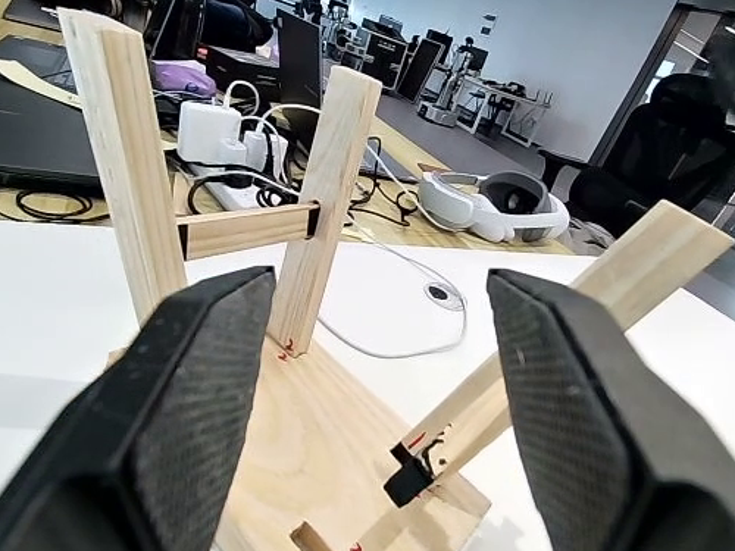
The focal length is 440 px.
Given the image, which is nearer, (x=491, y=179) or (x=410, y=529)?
(x=410, y=529)

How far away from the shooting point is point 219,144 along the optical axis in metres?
0.63

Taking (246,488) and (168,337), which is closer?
(168,337)

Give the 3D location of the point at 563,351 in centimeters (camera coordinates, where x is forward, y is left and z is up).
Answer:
(6.4, -2.8, -1.1)

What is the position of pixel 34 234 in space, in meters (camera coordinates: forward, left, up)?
(0.439, 0.319, 0.039)

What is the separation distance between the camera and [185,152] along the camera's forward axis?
0.63m

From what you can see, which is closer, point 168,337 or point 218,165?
point 168,337

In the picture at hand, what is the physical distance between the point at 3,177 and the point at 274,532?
0.49 metres

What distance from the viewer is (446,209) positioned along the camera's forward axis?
0.79m

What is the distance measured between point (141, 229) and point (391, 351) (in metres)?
0.30

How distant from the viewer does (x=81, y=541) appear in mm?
51

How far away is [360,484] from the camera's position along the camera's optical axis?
0.28 meters

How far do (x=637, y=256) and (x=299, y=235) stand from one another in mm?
177

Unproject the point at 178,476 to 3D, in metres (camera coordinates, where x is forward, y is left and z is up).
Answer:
(0.062, 0.026, -0.027)

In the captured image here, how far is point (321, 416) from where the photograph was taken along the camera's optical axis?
0.32m

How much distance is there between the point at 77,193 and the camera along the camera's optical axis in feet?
1.75

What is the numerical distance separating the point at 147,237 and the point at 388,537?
20.9 centimetres

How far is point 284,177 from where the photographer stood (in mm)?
660

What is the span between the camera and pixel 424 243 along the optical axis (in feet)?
2.44

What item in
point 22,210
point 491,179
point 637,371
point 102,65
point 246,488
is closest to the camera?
point 637,371

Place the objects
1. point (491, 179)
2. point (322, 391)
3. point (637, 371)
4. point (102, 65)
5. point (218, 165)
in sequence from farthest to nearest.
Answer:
point (491, 179) > point (218, 165) > point (322, 391) > point (102, 65) > point (637, 371)

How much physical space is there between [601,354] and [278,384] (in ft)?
0.97

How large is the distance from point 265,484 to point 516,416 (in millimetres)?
224
